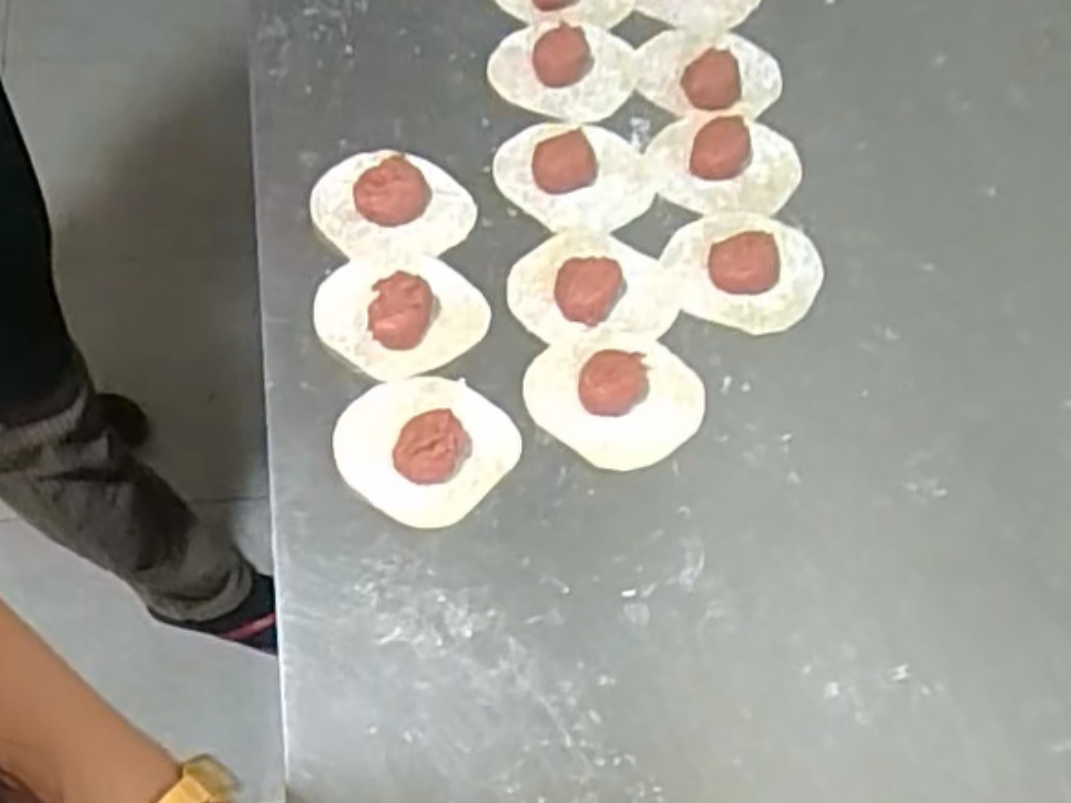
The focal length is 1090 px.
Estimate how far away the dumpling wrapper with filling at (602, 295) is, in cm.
57.7
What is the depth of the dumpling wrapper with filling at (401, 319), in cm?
56.1
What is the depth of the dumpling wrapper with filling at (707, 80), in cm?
64.8
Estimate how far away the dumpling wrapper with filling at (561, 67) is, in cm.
64.4
